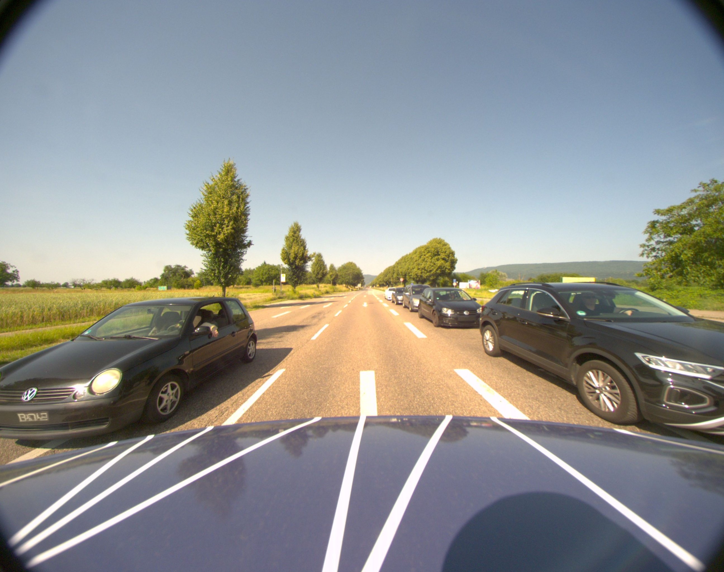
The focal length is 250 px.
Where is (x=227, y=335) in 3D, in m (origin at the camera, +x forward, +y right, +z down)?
(5.14, -2.75, 0.93)

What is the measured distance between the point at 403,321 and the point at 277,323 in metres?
5.93

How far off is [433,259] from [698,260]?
187 feet

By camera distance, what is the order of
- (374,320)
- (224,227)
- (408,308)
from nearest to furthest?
(374,320), (408,308), (224,227)

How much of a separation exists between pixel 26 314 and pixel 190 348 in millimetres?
16353

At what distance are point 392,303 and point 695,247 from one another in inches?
969

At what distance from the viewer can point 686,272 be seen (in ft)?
68.6

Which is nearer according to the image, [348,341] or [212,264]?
[348,341]

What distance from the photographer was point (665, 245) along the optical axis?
2438 cm

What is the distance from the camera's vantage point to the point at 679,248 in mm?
20735

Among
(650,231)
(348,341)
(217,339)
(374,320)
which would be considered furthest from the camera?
(650,231)

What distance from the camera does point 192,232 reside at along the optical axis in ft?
57.9

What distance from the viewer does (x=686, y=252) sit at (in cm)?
2058

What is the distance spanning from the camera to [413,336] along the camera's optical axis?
841 centimetres

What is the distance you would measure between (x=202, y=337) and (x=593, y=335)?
5.57 meters

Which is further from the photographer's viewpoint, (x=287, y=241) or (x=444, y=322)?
(x=287, y=241)

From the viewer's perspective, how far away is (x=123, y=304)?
16.8 metres

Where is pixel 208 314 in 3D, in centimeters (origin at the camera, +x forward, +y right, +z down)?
(427, -260, 43)

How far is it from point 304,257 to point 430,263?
4618cm

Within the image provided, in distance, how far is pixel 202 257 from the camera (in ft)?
59.0

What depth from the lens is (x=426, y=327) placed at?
10393 mm

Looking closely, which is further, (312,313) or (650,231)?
(650,231)

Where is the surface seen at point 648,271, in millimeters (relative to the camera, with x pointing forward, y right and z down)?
(23806, 26652, -1628)
